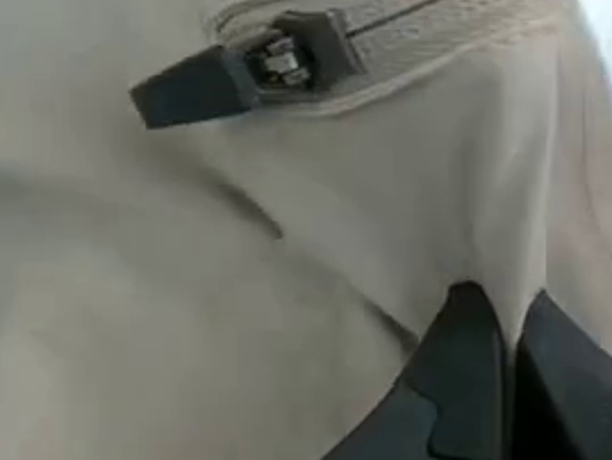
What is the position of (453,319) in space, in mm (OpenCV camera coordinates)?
(18, 11, 89)

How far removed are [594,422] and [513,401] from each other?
0.020m

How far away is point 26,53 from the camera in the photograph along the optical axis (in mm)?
142

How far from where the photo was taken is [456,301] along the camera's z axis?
0.313 feet

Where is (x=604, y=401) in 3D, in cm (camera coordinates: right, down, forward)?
(2.8, 1.6, 6.7)

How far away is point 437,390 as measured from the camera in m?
0.071

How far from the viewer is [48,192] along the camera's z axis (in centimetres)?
14.4

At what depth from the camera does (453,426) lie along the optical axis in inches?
2.52

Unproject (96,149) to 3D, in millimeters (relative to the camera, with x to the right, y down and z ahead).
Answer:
(-38, -15, 144)

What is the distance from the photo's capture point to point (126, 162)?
145 mm

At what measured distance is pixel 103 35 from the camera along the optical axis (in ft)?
0.468

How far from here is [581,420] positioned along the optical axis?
0.065m

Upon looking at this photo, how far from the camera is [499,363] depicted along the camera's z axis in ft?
0.257
